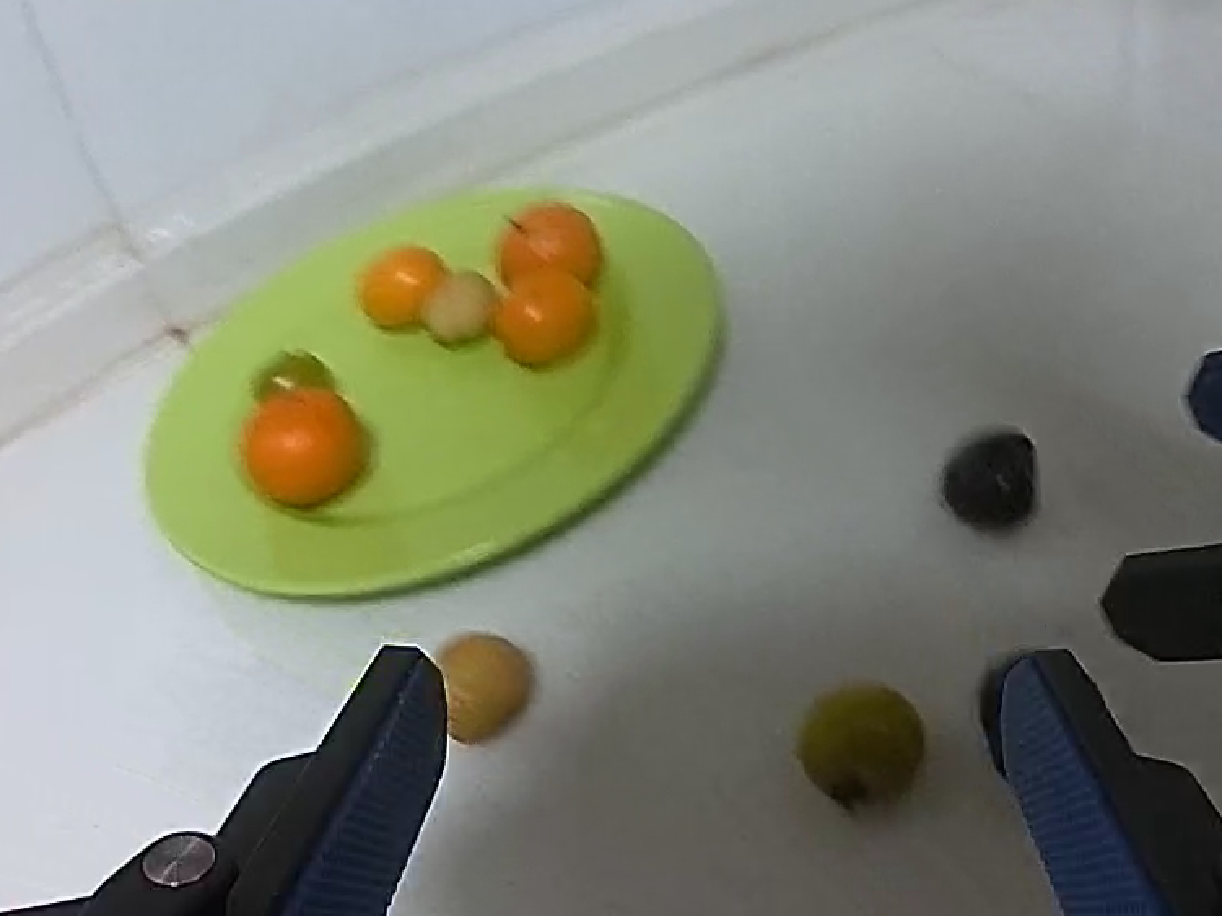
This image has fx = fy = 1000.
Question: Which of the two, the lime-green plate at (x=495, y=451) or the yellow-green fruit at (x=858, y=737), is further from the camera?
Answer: lime-green plate

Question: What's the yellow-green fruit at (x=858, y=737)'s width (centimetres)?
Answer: 2.7

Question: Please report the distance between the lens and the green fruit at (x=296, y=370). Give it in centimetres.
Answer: 33.7

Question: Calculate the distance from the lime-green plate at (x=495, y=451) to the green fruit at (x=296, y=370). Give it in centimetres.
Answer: 8.6

